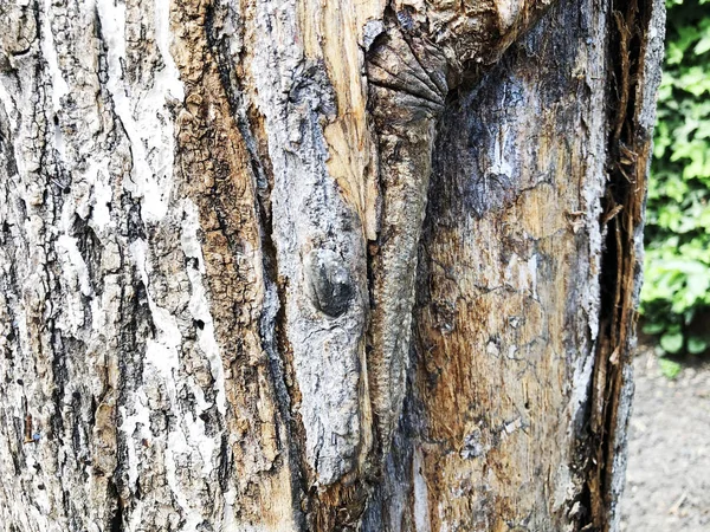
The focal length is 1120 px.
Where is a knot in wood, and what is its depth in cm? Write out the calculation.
Pixel: (329, 283)
Endpoints: (320, 250), (337, 316)
Apparent size = √((337 - 320)² + (316 - 250)²) = 68 px
Real size ≈ 4.5 cm
Depth = focal length · real size / apparent size = 1120 · 4.5 / 68 = 74.1 cm
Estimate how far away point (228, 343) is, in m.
0.73
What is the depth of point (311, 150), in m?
0.72
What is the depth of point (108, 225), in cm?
72.1
